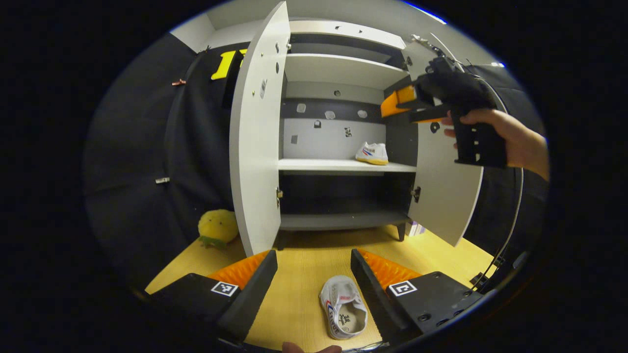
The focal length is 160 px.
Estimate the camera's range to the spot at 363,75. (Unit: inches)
Close to 20.6 inches.

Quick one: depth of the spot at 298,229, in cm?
Around 49.0 centimetres.

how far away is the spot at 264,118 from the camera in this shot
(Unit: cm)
27.7 centimetres, roughly.

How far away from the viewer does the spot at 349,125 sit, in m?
Around 0.687 metres.

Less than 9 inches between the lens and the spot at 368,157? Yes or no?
No.

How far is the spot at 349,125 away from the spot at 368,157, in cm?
The distance is about 26.0 centimetres.

